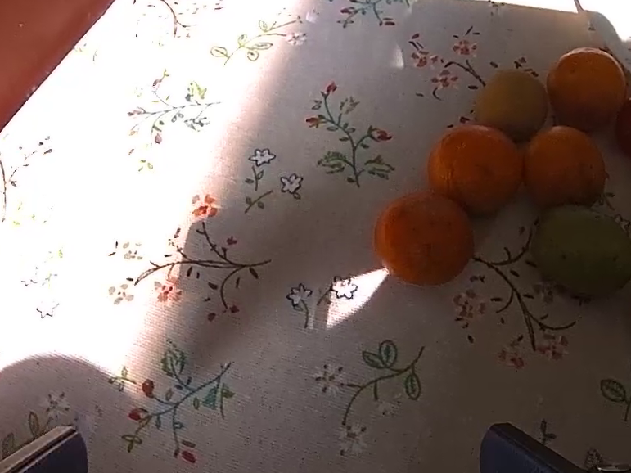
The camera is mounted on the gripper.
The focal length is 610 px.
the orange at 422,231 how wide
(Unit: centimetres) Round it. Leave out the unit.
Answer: 3
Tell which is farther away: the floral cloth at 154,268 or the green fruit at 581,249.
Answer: floral cloth
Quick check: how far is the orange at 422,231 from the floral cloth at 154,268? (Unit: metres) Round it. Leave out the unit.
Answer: 0.10
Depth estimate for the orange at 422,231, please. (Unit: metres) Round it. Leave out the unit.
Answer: 0.19
